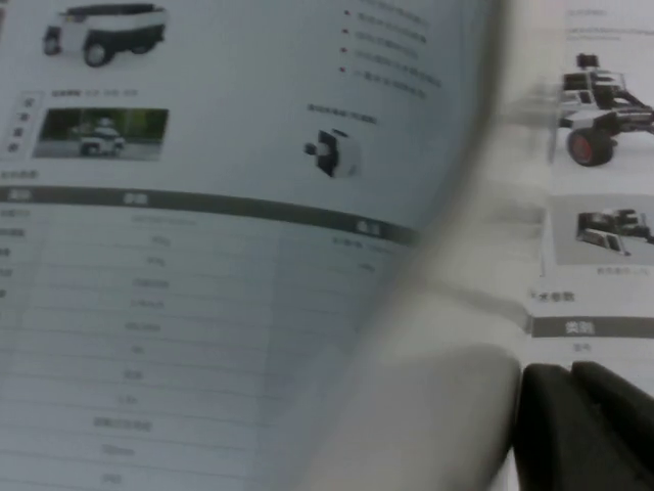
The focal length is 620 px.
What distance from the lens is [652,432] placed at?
85 millimetres

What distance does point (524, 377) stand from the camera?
0.362ft

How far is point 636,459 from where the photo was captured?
0.079 metres

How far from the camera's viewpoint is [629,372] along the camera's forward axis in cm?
23.9

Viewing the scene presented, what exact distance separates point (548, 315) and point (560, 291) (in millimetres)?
13

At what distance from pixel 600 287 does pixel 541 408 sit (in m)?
0.179

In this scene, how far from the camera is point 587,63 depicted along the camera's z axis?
12.72 inches

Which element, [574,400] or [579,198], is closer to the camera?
[574,400]

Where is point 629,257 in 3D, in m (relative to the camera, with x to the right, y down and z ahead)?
(0.130, 0.001, 0.265)

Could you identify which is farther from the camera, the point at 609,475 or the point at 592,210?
the point at 592,210

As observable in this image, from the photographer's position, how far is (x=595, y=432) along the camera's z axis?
0.278 feet

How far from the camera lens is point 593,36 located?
0.333 meters

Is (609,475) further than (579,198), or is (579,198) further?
(579,198)

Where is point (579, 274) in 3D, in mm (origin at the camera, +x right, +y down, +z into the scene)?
(107, 9, 260)

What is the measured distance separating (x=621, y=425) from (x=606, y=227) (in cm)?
20.5

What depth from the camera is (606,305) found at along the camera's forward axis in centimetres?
25.3
